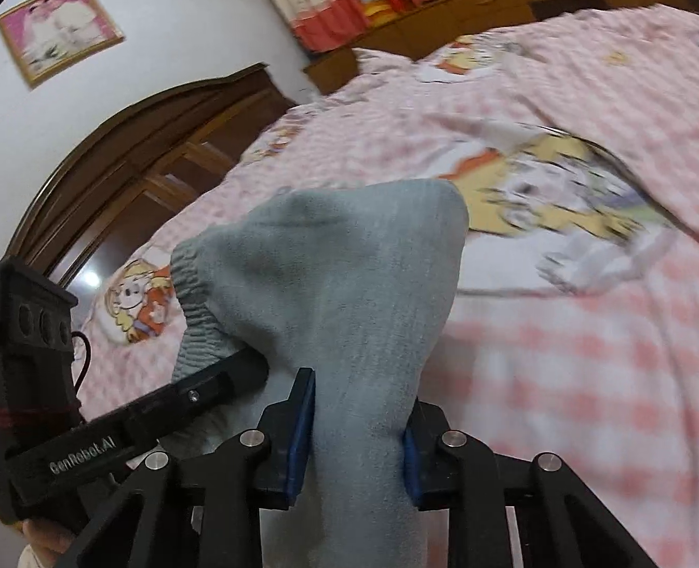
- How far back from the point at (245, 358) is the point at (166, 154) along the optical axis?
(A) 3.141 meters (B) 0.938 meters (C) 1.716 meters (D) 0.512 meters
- B
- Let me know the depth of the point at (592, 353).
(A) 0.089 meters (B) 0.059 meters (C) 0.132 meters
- C
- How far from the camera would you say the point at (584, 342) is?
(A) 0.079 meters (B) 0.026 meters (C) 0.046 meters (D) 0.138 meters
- D
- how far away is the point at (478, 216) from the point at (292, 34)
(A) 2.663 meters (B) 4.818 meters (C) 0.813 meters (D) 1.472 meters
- A
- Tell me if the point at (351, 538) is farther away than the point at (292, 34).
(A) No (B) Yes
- A
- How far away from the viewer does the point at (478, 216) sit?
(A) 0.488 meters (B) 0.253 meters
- B
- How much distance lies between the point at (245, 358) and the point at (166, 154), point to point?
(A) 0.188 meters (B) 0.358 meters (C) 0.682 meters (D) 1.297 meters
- D
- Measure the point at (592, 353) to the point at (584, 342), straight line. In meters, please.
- 0.008 meters
